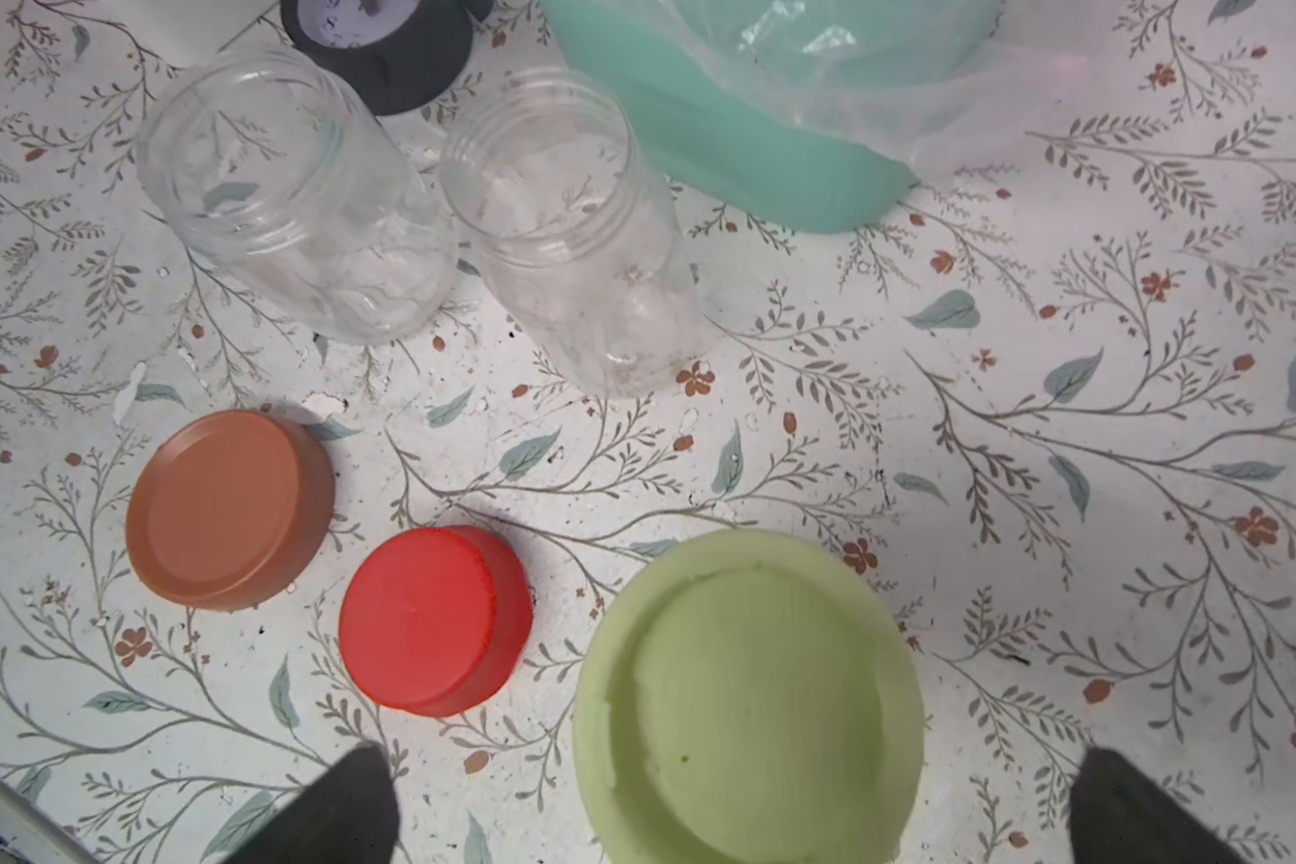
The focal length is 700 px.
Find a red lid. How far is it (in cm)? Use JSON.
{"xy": [435, 602], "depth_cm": 27.6}
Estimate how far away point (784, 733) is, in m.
0.16
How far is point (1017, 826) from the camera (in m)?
0.27
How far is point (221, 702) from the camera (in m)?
0.30
